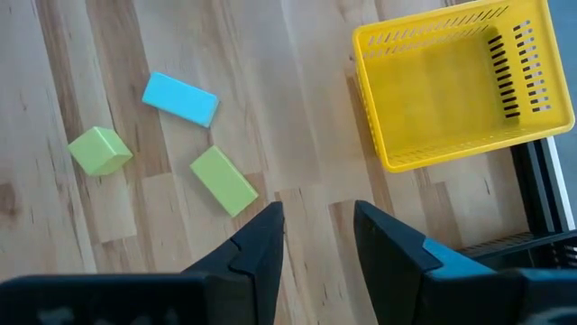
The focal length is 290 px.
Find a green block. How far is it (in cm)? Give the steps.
Location: (227, 184)
Opposite edges: (202, 155), (245, 206)
Size in the image = √((245 - 202)² + (206 - 155)²) = 67 px
Actual size ≈ 5.9 cm
Depth = focal length × actual size / size in the image = 290 × 5.9 / 67 = 25.5 cm
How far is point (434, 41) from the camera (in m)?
0.266
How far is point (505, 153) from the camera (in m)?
0.281
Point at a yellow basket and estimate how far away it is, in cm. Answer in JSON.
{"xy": [460, 69], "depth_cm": 27.9}
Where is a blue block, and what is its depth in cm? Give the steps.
Location: (173, 96)
Opposite edges: (147, 85), (214, 112)
Size in the image = √((214 - 147)² + (112 - 85)²) = 72 px
Actual size ≈ 6.4 cm
Depth = focal length × actual size / size in the image = 290 × 6.4 / 72 = 25.8 cm
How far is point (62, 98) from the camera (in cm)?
27.0
